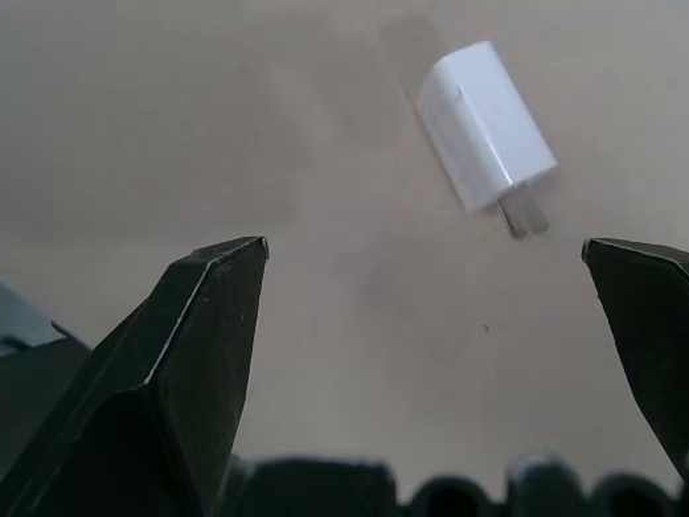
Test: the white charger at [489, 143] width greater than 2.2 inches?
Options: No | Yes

No

